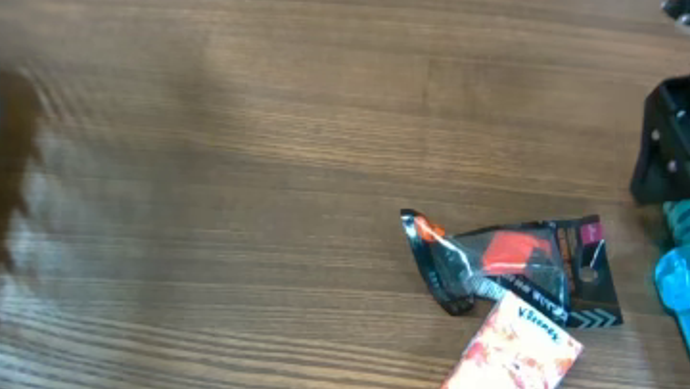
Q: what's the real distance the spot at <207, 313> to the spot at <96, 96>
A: 17.5 cm
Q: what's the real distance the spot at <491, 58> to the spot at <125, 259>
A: 30.5 cm
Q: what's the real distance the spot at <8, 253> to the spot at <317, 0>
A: 28.7 cm
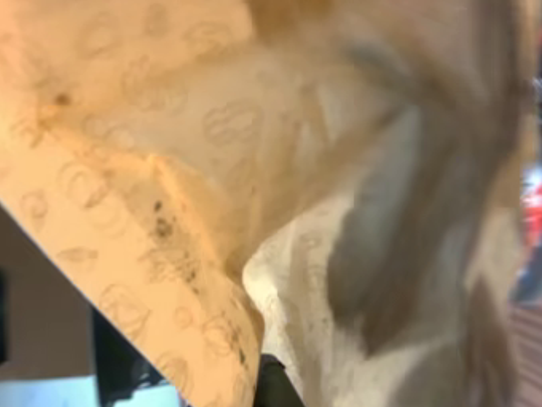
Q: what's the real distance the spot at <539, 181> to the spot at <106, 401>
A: 48.8 cm
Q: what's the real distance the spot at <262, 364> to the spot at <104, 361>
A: 51.7 cm
